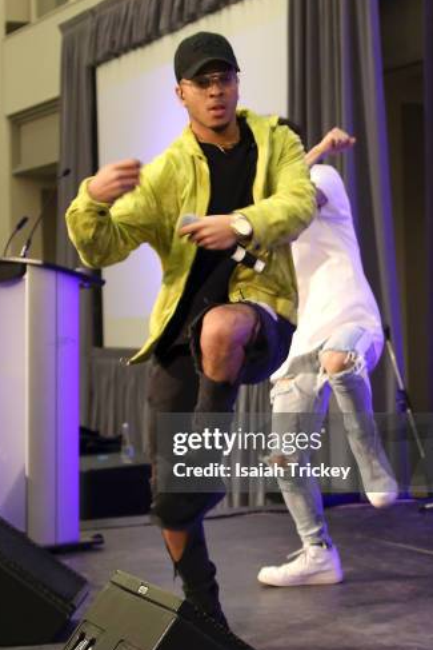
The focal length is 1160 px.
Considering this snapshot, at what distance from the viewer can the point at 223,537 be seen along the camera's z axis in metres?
4.62

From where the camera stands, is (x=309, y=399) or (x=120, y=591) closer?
(x=120, y=591)

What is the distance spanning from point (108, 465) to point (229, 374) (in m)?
3.26

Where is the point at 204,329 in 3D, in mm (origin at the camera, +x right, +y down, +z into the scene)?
(-26, 9, 2494)

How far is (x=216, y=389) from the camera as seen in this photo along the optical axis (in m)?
2.51

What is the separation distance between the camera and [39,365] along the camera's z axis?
4234mm

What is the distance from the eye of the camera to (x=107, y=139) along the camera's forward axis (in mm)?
8563

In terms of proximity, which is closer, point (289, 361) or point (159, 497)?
point (159, 497)

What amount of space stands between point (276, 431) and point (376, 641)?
0.88 m

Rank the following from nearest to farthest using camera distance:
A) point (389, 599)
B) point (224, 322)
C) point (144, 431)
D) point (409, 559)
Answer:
point (224, 322) < point (389, 599) < point (409, 559) < point (144, 431)

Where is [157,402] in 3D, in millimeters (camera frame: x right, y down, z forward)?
(-135, 178, 2676)

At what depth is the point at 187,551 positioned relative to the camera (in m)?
2.65

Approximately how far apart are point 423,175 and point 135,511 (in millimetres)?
3337

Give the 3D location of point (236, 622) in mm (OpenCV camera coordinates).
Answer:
(55, 816, 3188)

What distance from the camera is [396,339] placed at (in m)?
5.74

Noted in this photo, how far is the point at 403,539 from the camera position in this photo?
14.4ft

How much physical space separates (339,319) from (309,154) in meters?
0.56

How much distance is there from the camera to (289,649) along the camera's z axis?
2873mm

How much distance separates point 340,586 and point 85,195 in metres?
1.74

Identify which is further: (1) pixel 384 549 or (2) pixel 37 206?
(2) pixel 37 206

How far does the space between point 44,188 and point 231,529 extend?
7.11 meters

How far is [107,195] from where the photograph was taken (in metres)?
2.37

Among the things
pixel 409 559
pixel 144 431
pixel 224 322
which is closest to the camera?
pixel 224 322
